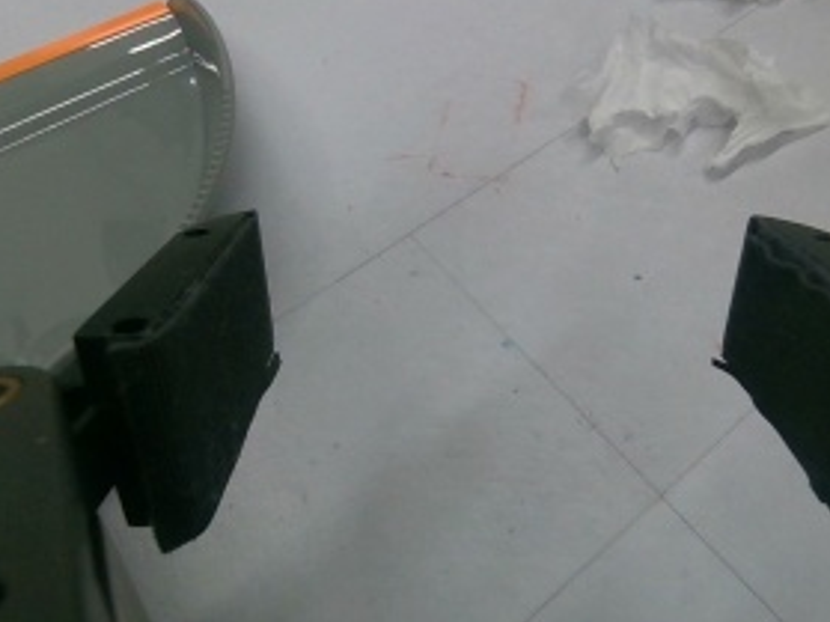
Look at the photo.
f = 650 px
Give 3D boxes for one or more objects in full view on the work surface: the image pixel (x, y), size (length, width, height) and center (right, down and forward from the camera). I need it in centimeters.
crumpled white tissue: [655, 84], [6.6, 3.9, 1.6], [8.5, -6.0, 18.1] cm

